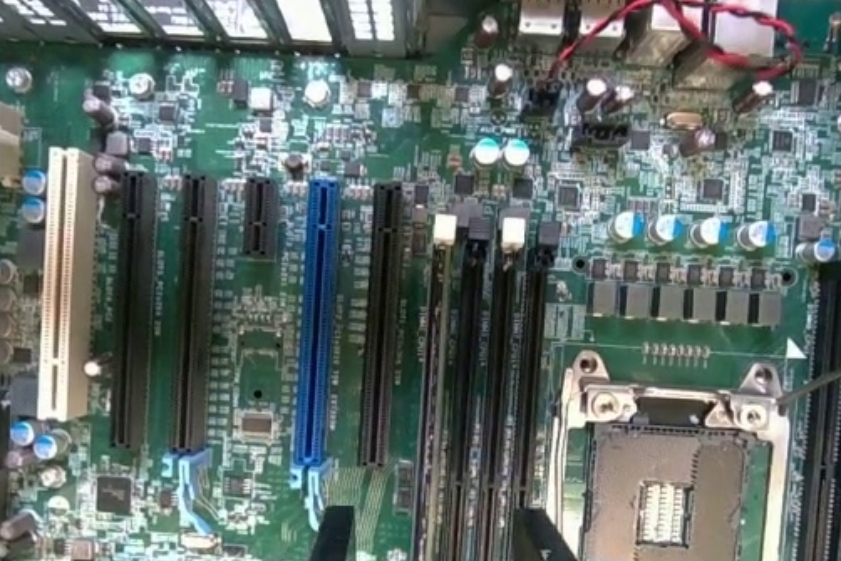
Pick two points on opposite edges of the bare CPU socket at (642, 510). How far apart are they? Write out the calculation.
Physical size ~ 4.9 cm
Opposite edges: (588, 505), (740, 519)
Size in pixels = sqrt((740 - 588)**2 + (519 - 505)**2) = 153 px
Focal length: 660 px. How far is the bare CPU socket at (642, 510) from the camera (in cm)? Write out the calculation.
Distance from the camera = focal length * physical size / size in pixels = 660 * 4.9 / 153 = 21.1 cm
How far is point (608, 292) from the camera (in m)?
0.21
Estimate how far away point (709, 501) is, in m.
0.21
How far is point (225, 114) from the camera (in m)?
0.22
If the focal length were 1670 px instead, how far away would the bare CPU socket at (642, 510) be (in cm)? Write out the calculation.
Distance from the camera = focal length * physical size / size in pixels = 1670 * 4.9 / 153 = 53.5 cm
